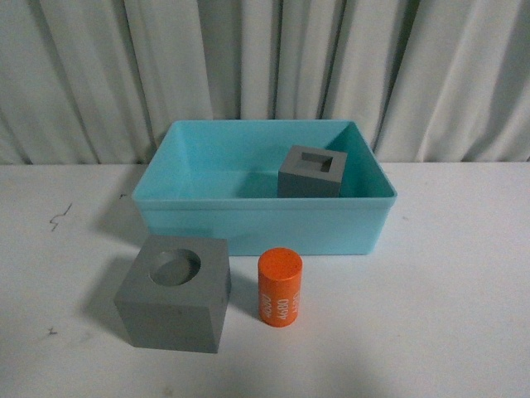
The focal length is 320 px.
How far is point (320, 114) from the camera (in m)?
0.592
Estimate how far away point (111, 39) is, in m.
0.500
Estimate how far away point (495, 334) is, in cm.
36.9
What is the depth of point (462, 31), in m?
0.500
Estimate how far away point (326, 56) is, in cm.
52.5
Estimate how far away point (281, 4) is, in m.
0.499
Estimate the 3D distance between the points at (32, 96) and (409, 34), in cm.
60.5
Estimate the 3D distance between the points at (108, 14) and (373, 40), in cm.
41.3
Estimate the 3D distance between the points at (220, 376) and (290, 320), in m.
0.092
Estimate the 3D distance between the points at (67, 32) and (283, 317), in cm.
51.6
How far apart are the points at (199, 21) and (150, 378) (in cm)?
47.7
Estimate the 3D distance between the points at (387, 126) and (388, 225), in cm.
26.0
